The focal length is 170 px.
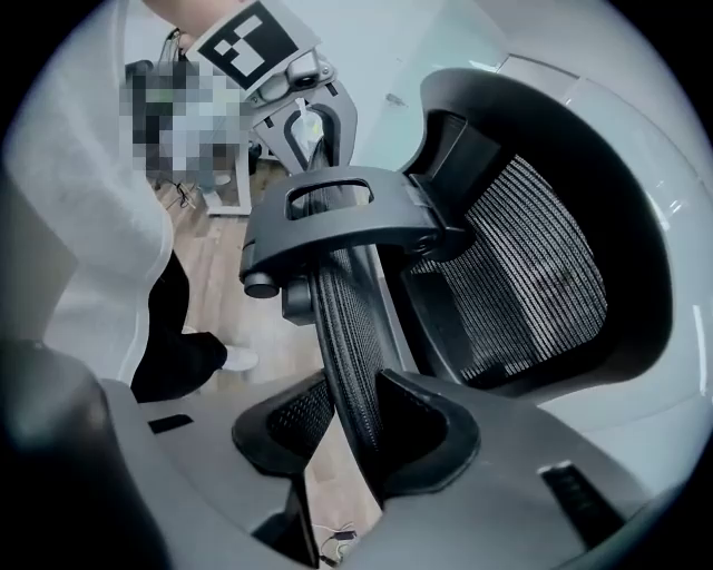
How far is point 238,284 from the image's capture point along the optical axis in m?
0.816

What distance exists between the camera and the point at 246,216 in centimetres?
101.6

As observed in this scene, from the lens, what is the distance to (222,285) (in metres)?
0.778

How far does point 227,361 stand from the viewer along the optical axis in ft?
2.060

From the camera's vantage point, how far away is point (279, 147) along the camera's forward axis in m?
0.141

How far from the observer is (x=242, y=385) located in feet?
2.032

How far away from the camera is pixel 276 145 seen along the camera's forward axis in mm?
138

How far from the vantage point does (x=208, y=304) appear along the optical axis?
713mm

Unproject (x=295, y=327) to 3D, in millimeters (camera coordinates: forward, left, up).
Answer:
(846, 324, -245)

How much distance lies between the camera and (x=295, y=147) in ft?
0.499
